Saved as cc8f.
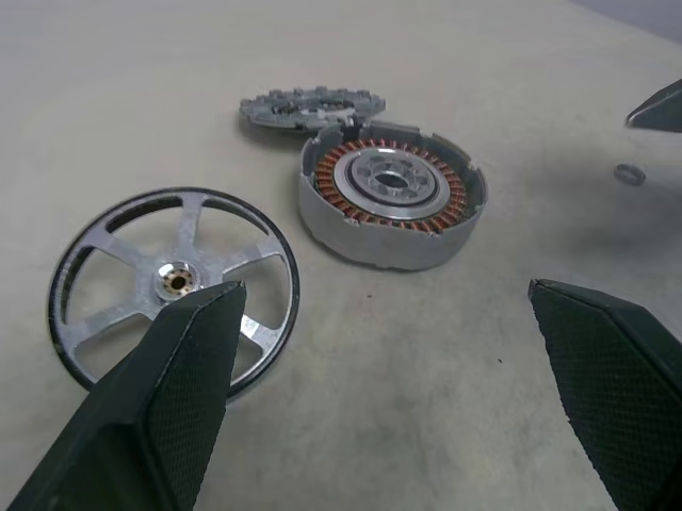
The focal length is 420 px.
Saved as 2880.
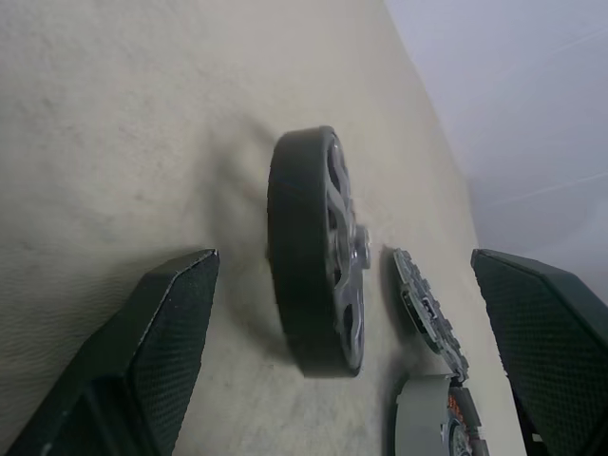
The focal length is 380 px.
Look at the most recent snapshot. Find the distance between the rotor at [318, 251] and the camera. About 3.4 in.
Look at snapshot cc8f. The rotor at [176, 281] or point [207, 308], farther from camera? The rotor at [176, 281].
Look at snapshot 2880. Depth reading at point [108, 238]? About 3.1 in.
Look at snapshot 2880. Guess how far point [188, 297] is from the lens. About 3.2 in.
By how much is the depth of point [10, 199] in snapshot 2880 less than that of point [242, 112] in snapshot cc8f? 5.7 in.
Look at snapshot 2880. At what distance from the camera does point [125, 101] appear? About 3.6 in.
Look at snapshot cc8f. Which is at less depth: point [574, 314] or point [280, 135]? Point [574, 314].
